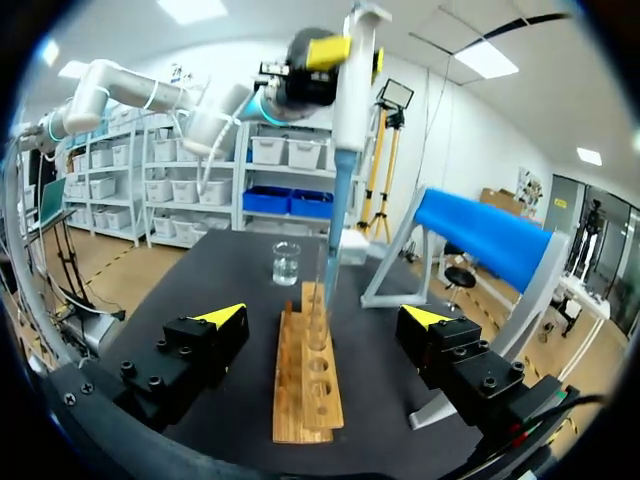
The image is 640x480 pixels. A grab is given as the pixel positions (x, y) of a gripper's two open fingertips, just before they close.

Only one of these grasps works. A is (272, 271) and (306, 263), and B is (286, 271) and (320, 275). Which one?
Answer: A

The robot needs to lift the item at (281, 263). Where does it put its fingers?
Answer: [[267, 264], [304, 267]]

